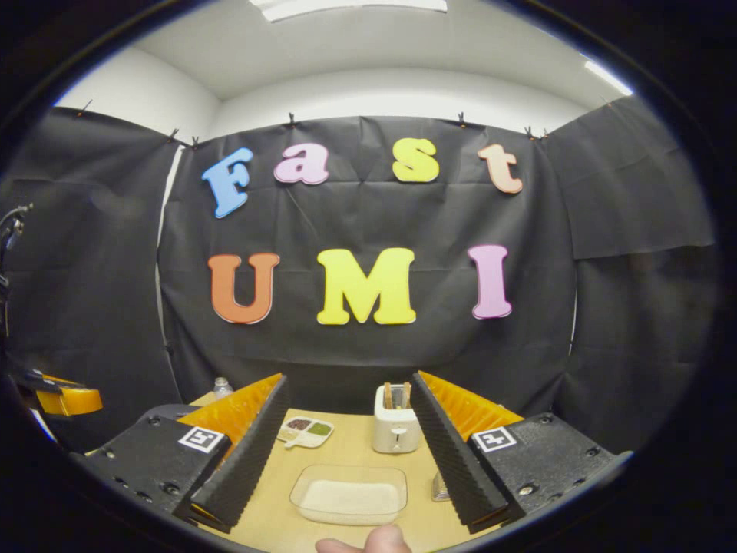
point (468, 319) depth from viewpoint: 87.4 cm
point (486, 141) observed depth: 98.1 cm
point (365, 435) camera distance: 61.9 cm
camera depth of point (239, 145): 93.0 cm
